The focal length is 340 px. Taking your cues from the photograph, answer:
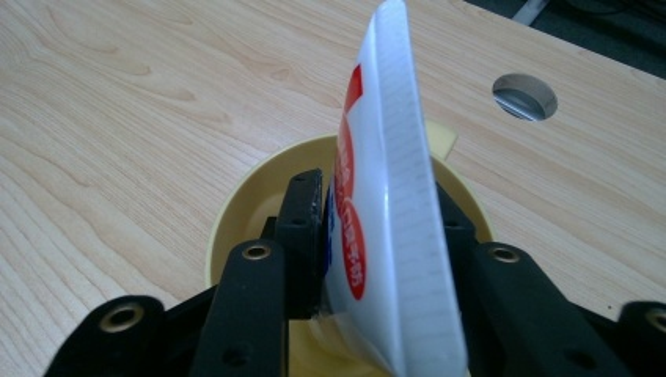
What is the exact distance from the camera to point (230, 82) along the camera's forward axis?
0.878ft

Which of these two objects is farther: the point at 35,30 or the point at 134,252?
the point at 35,30

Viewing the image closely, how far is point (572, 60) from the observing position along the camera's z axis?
285 mm

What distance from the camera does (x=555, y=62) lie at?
0.28m

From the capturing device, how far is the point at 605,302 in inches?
7.50

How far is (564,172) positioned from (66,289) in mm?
319

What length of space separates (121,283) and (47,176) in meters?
0.10

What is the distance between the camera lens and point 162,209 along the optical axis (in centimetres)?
21.4

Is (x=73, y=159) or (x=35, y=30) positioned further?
(x=35, y=30)

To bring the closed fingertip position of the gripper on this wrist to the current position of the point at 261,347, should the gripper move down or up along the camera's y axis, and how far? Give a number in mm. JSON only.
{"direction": "down", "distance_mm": 17}

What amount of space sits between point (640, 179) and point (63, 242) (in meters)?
0.37

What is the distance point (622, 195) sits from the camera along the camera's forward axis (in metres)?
0.22

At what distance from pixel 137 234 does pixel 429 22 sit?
29.0 cm

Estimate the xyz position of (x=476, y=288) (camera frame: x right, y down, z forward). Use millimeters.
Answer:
(29, 20, 68)

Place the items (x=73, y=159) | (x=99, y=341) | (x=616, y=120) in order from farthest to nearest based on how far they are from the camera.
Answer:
(x=616, y=120) → (x=73, y=159) → (x=99, y=341)

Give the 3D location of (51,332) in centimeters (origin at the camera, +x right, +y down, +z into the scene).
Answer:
(-14.9, 7.6, 18.0)

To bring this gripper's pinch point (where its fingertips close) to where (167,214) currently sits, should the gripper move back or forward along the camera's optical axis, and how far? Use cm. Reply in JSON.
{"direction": "forward", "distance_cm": 10.1}

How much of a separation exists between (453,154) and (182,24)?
0.26 meters

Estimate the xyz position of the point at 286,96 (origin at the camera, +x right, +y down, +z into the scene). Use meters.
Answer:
(-0.035, -0.070, 0.261)

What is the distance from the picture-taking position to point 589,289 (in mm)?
194

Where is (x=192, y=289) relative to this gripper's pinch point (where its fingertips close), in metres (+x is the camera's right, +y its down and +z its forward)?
(-0.088, 0.051, 0.079)

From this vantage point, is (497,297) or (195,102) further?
(195,102)

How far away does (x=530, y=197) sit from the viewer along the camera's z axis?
0.729 ft

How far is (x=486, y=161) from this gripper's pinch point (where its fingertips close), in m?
0.16

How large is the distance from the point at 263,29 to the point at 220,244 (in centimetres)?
25.2

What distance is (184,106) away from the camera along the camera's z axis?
256mm

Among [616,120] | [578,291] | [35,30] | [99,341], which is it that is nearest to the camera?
[99,341]
